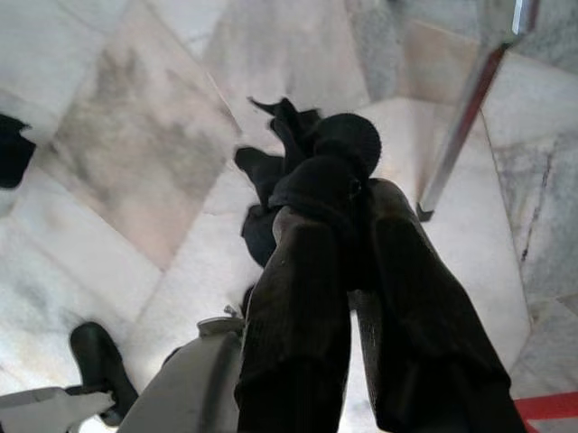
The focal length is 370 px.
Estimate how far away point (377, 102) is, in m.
0.67
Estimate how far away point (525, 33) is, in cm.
34.9
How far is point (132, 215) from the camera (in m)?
0.68
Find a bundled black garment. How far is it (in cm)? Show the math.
Pixel: (11, 139)
Endpoints: (18, 120), (18, 185)
Apparent span = 185 − 120 = 65 px
Physical span ≈ 12.0 cm
Depth = focal length × physical span ÷ apparent span = 370 × 12.0 ÷ 65 = 68.3 cm
